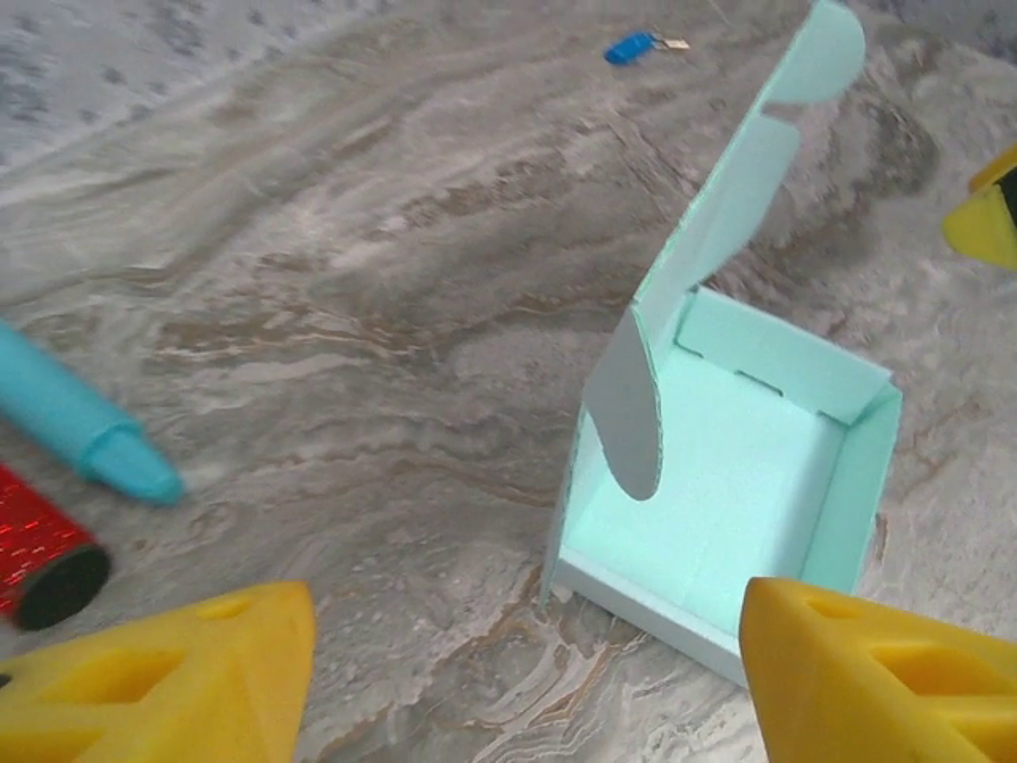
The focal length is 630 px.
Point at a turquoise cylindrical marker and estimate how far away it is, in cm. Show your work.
Position in the image: (97, 437)
Endpoints: (57, 455), (100, 396)
Span in the image = √((100 − 57)² + (455 − 396)²) = 73 px
Physical span ≈ 3.0 cm
Distance from the camera = focal length × physical span / span in the image = 630 × 3.0 / 73 = 25.9 cm
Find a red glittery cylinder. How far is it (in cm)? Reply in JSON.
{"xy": [54, 568], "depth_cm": 23.1}
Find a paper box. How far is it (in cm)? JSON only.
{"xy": [733, 452], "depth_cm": 30.6}
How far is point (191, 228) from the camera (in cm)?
37.5
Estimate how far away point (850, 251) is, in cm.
38.9
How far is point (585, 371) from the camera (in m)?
0.33
